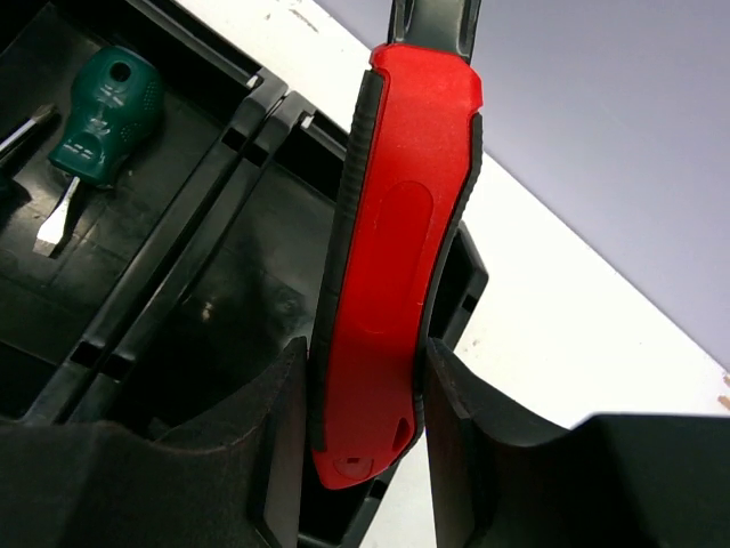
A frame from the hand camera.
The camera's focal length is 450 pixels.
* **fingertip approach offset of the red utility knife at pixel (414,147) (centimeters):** 1.0
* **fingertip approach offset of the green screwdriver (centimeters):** 10.4
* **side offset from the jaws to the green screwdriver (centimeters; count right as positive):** -10.4
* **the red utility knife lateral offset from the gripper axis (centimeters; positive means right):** 1.2
